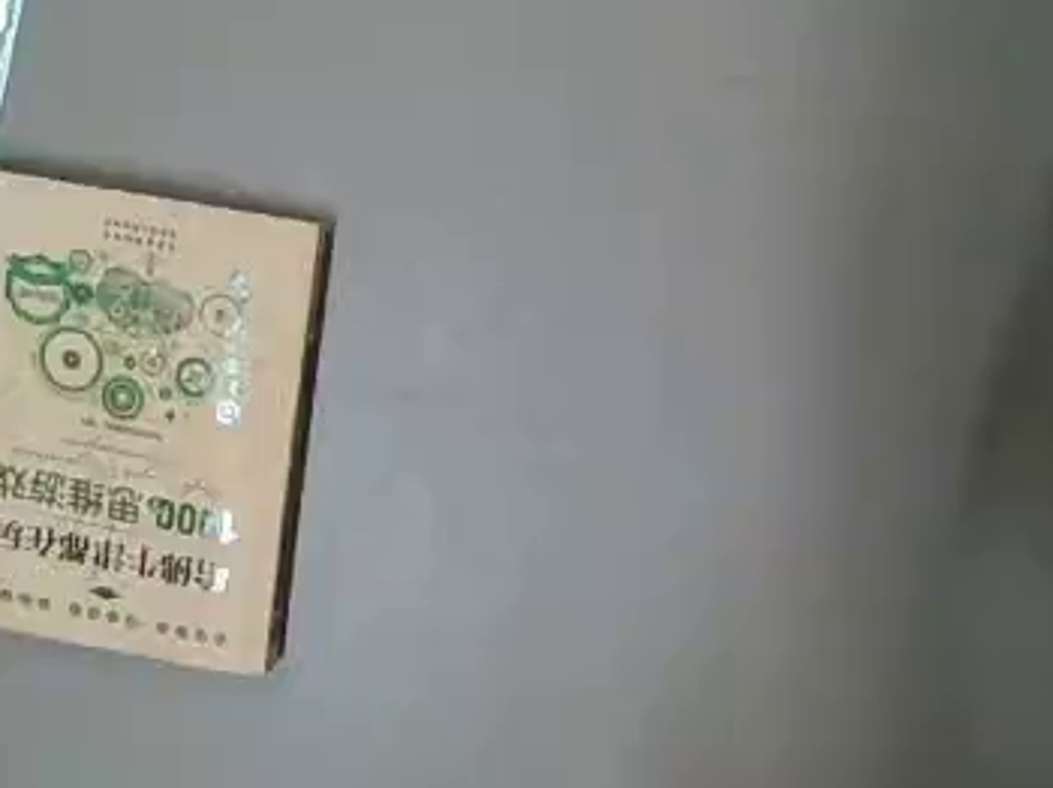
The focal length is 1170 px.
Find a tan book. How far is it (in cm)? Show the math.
Location: (139, 419)
Edges: (96, 649), (150, 192)
Apparent span = sqrt((150 - 96)^2 + (649 - 192)^2) = 460 px
True span: about 23.3 cm
Distance = focal length * true span / apparent span = 1170 * 23.3 / 460 = 59.3 cm
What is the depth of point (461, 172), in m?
0.552
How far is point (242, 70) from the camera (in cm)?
54.8
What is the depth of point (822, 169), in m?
0.541
